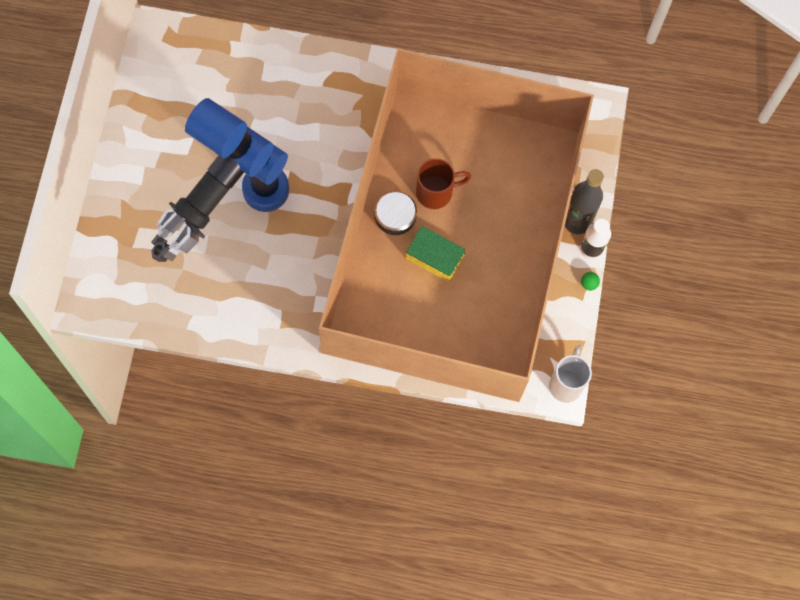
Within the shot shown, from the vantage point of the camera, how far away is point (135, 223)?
282.5 cm

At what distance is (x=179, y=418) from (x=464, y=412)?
28.33 inches

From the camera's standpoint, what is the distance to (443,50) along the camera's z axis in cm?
386.2

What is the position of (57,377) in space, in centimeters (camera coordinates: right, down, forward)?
(-86.8, 19.7, 354.6)

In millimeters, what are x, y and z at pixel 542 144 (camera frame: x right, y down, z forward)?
(296, -323, 2901)

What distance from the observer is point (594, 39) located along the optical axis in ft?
12.748

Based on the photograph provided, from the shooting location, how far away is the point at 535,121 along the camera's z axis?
2916 mm

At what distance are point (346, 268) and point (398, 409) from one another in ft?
2.727

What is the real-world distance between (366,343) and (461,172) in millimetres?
427

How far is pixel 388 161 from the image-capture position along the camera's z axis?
2880mm

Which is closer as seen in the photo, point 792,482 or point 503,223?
point 503,223

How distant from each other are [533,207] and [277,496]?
42.48 inches

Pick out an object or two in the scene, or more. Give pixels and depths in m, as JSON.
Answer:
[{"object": "sponge", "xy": [435, 253], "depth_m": 2.781}, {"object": "mug", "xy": [437, 183], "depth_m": 2.863}]

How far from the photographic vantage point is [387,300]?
2787 mm

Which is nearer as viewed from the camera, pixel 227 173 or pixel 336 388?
pixel 227 173

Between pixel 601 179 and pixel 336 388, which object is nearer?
pixel 601 179

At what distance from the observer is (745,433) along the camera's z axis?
355.2 cm

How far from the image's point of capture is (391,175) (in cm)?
287.0
